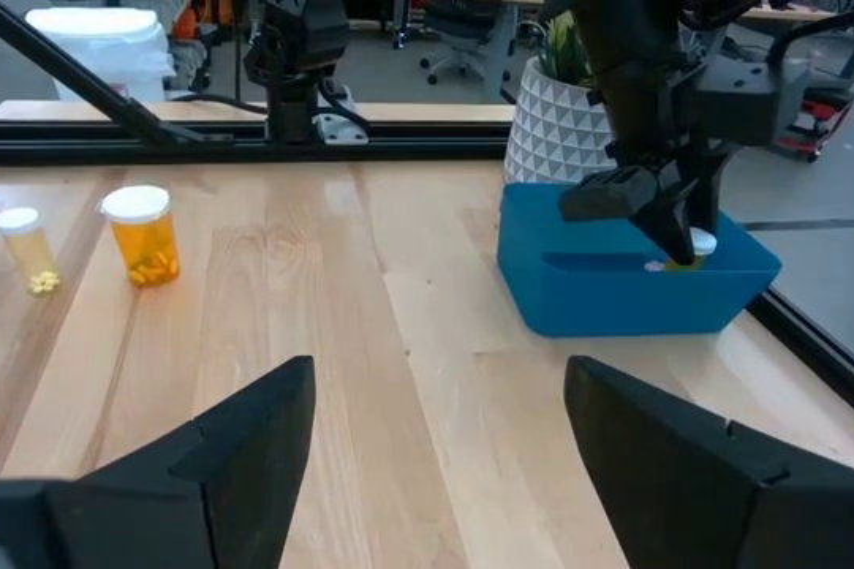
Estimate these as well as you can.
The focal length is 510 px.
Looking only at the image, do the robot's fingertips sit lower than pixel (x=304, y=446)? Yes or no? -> No
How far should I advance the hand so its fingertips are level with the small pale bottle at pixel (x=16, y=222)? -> 9.4 inches
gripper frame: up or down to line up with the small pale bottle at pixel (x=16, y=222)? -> Down
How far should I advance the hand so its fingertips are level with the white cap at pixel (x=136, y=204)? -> 10.4 inches
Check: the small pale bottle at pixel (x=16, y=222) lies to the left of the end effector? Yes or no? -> Yes
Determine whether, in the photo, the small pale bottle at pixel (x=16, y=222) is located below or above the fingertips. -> Above
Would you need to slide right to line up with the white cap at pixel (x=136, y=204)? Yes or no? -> No
